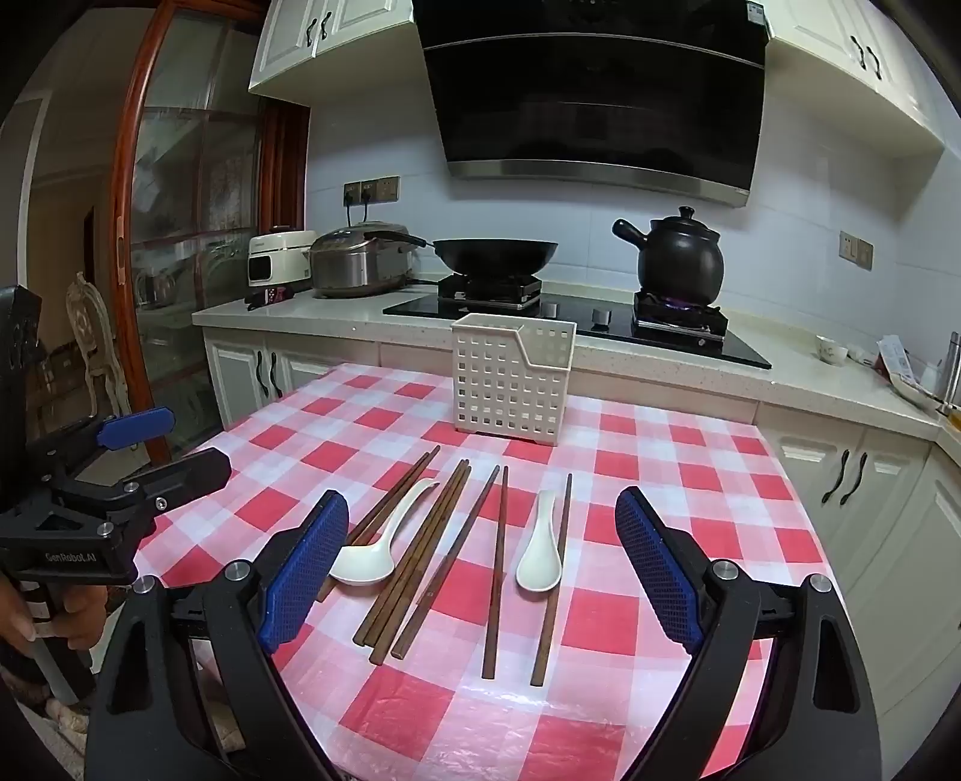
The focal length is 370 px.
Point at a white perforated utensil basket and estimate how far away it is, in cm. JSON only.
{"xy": [512, 364], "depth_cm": 44.3}
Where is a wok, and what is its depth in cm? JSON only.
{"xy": [492, 259], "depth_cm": 78.4}
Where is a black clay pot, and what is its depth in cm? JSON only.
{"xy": [679, 261], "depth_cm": 66.5}
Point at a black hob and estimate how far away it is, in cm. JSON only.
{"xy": [629, 331], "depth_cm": 66.8}
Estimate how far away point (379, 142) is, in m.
1.112
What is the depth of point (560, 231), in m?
1.058
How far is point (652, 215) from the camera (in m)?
0.942
